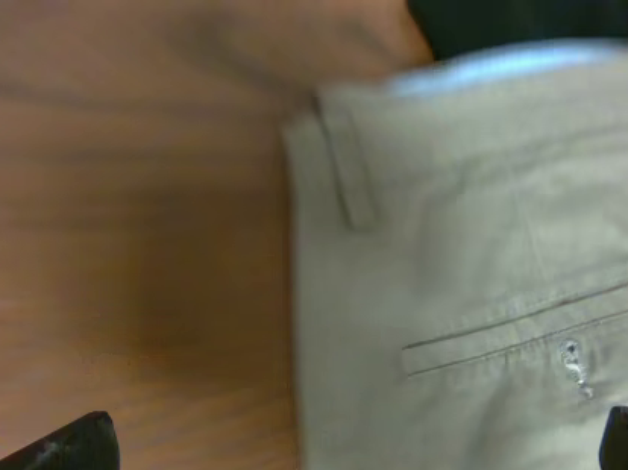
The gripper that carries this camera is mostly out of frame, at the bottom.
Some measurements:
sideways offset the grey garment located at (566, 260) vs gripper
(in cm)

8.8 cm right.

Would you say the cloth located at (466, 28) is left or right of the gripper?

Right.

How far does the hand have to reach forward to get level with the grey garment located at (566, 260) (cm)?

11.9 cm.

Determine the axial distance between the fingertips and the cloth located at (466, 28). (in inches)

8.0 in.

